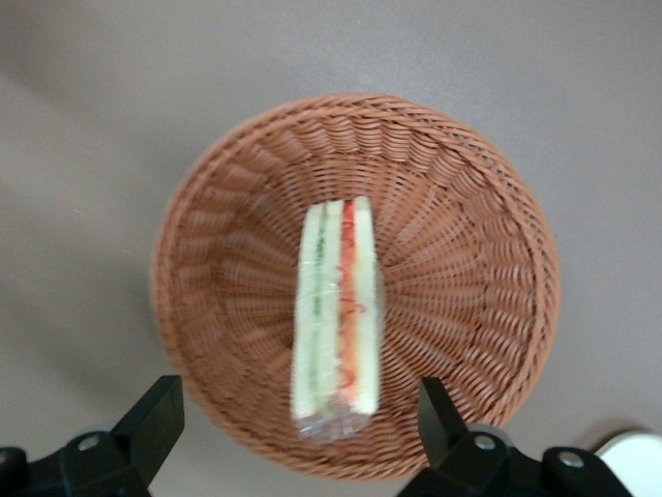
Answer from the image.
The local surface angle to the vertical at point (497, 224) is 26°.
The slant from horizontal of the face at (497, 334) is 63°.
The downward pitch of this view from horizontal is 77°.
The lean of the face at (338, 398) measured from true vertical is 71°.
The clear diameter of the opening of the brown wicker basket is 274 mm.
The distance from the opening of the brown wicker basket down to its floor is 47 mm.
